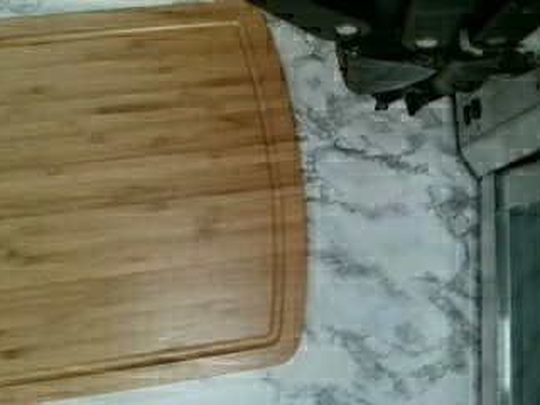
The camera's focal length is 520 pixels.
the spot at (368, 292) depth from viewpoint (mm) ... 423
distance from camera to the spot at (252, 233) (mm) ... 409
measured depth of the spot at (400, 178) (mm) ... 437
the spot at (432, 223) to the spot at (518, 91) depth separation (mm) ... 106
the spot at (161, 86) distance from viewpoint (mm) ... 421
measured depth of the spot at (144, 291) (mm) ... 401
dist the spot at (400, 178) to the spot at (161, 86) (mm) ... 210
